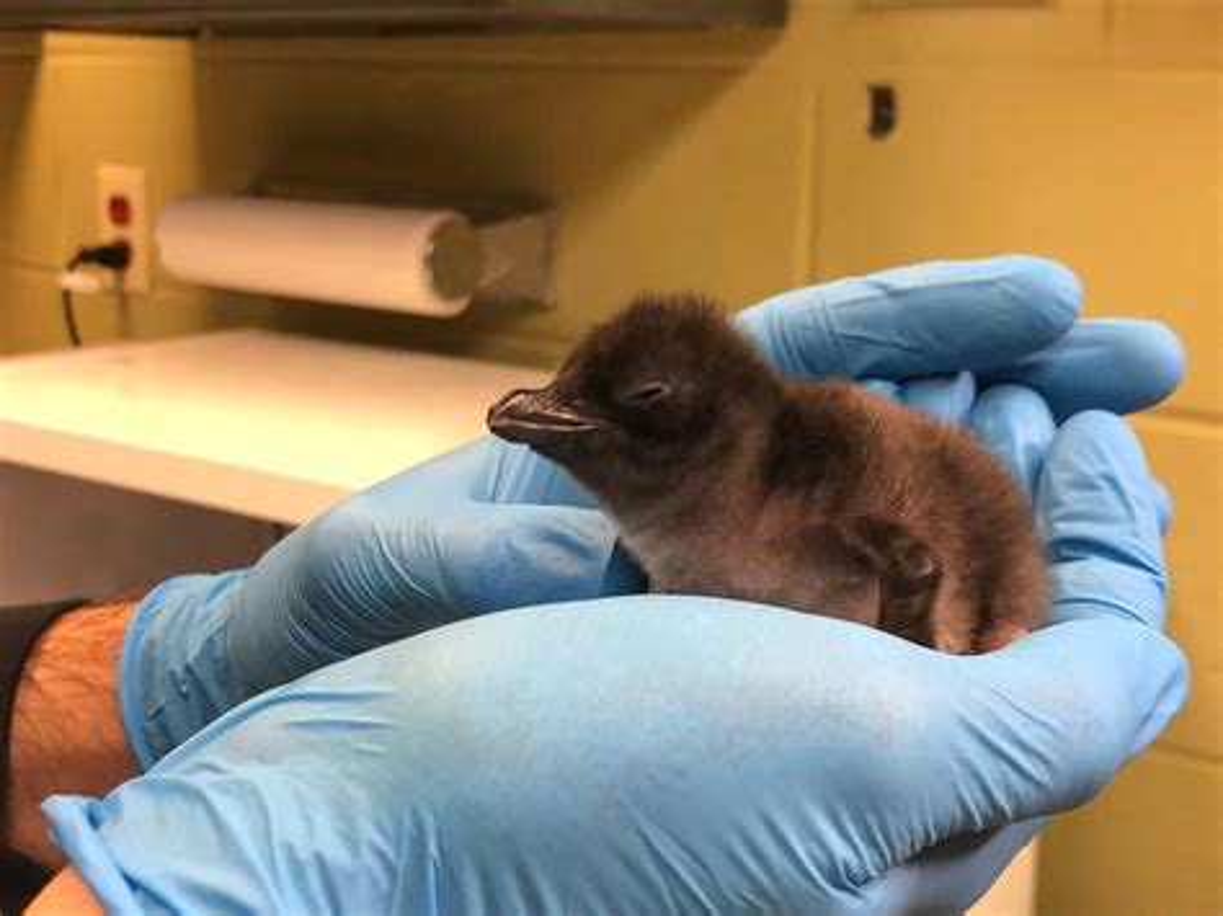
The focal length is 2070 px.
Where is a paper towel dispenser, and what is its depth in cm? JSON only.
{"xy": [359, 254], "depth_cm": 147.7}
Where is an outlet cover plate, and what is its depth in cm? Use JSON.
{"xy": [135, 225], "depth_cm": 181.7}
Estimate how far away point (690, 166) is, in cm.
147.0
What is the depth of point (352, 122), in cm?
164.3
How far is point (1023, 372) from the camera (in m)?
1.174
